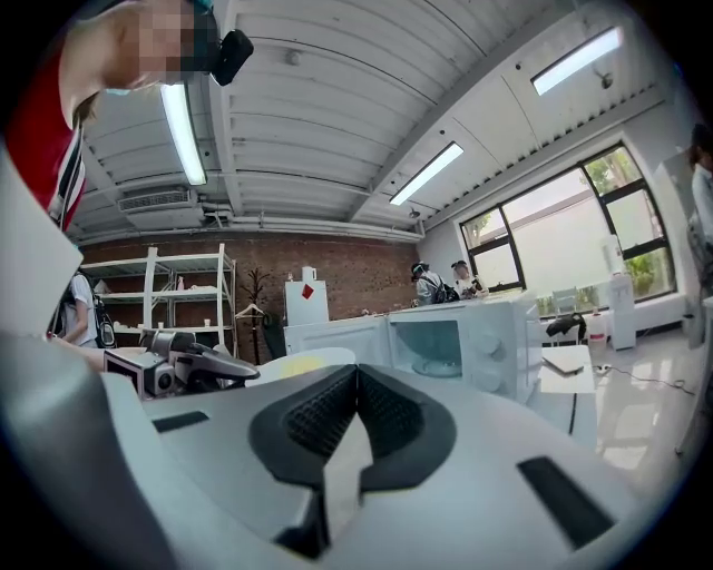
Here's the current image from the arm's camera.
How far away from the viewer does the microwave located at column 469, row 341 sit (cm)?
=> 29.3 cm, roughly.
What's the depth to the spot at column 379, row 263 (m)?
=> I'd estimate 3.278 m.
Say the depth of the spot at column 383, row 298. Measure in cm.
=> Estimated at 313.5 cm.
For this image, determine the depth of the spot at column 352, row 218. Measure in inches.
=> Depth: 110.5 in.
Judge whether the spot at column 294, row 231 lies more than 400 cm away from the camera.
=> No
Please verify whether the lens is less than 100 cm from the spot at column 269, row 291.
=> No
